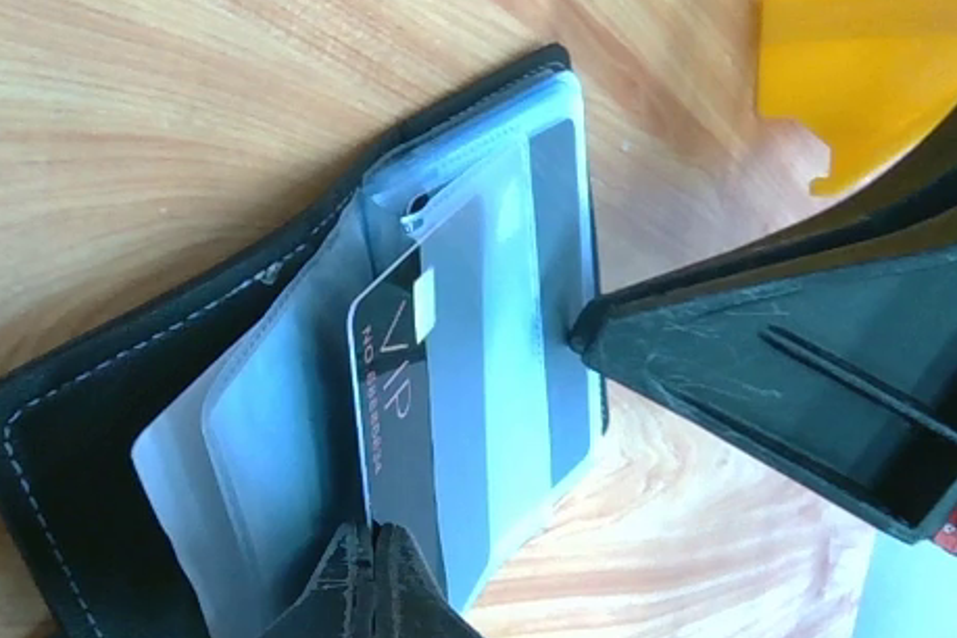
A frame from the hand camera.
**Suppose the card holder at pixel 55,418 gets bumped leftward in the photo. Does that move it toward the centre?**
no

**In photo terms, if a rope tied to the card holder at pixel 55,418 is pulled rightwards, does the card holder at pixel 55,418 move away from the centre or toward the centre?**
toward the centre

